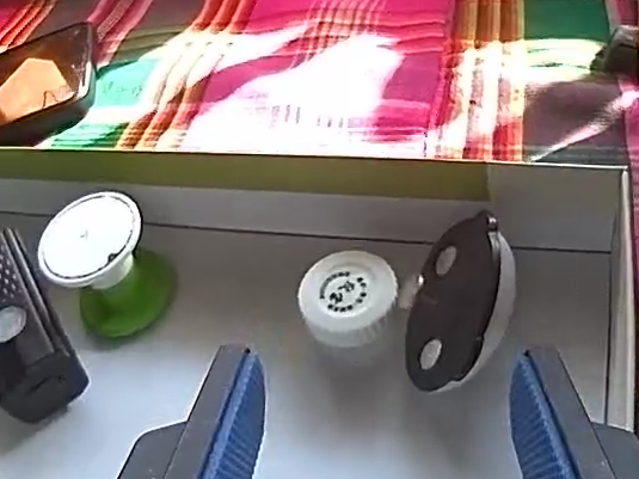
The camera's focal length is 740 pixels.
Would taping a card over the right half of the image leave the white lid mostly uncovered?
(A) no (B) yes
Answer: (B) yes
A curtain drawn across the picture starting from the left side would cover which first, the small white cap at (345, 300) or the black-faced round plug?
(A) the black-faced round plug (B) the small white cap
Answer: (B) the small white cap
Reading the objects left to right like words in a sentence, does the white lid come after or before the black-faced round plug?
(A) before (B) after
Answer: (A) before
